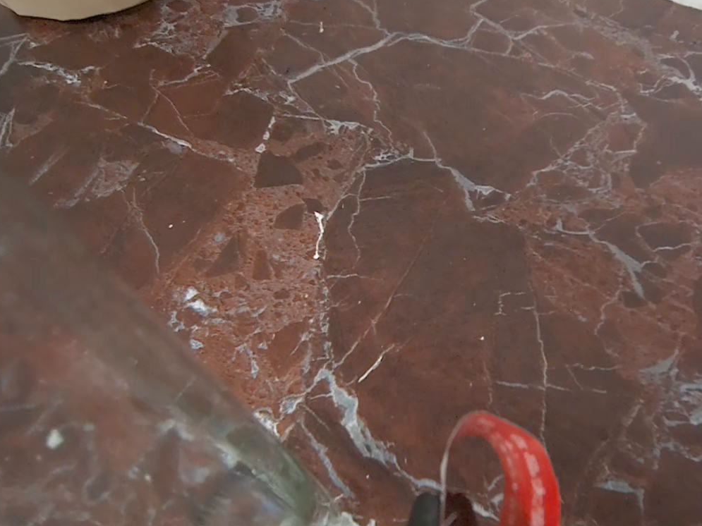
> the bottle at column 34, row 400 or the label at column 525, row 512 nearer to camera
The label sits closer.
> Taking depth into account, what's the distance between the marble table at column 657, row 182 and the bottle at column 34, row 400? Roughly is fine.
roughly 298 mm
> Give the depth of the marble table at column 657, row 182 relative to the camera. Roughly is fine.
224 mm or so.
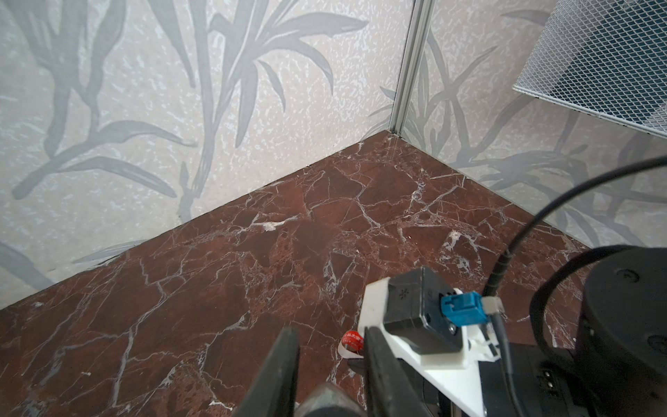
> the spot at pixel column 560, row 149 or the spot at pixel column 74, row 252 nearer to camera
The spot at pixel column 74, row 252 sits closer.
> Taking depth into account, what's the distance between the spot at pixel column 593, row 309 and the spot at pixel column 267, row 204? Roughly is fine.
roughly 445 mm
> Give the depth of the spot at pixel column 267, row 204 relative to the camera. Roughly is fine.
470 mm or so.
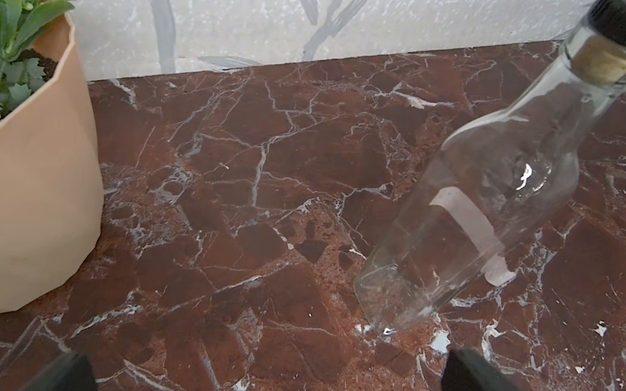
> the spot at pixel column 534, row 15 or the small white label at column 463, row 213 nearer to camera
The small white label at column 463, row 213 sits closer.
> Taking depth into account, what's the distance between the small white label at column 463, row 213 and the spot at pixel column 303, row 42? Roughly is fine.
roughly 395 mm
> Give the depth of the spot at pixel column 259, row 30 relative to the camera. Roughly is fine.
485 mm or so.
